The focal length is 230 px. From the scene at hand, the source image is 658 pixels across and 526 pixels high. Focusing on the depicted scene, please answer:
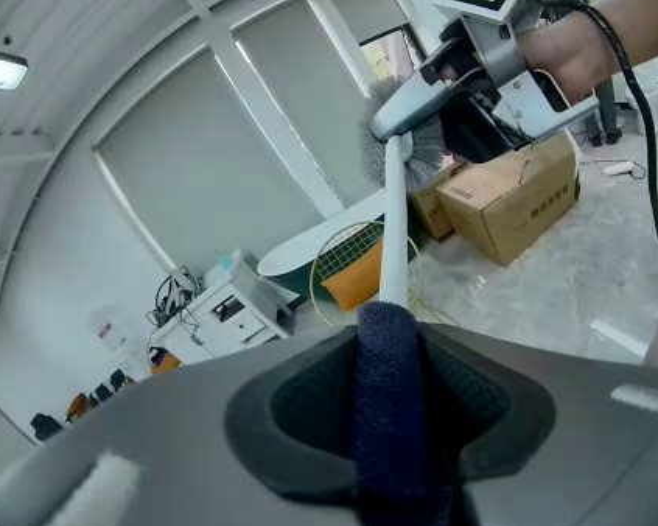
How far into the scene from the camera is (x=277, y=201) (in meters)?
2.129

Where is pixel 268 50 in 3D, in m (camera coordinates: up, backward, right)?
(1.822, -1.604, -0.664)

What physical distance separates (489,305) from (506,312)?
108mm

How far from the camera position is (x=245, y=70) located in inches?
64.06

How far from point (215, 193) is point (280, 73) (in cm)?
121.4

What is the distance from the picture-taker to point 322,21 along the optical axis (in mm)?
1507

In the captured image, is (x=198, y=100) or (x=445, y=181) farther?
(x=198, y=100)

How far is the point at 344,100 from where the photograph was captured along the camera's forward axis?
184.1 cm

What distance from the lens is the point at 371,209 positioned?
182.6 centimetres

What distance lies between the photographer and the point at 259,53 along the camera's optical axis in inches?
63.31

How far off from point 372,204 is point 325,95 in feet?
3.639

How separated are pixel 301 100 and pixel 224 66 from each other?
75.5 cm

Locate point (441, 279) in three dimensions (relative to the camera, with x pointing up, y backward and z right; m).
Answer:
(-0.132, -1.461, 0.733)

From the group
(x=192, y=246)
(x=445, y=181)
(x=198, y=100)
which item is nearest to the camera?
(x=445, y=181)

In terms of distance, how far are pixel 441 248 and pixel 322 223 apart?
3.443 ft

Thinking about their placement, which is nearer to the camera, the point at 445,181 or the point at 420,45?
the point at 445,181

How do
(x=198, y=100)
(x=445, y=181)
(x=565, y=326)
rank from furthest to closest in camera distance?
(x=198, y=100) > (x=445, y=181) > (x=565, y=326)

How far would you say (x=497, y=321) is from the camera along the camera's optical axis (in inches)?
39.92

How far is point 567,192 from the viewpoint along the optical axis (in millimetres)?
958

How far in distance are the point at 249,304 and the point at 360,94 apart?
2069 mm

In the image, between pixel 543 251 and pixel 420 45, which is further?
pixel 420 45

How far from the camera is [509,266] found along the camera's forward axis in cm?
114.3

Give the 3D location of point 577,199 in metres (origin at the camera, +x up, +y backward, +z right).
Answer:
(0.348, -0.994, 1.672)
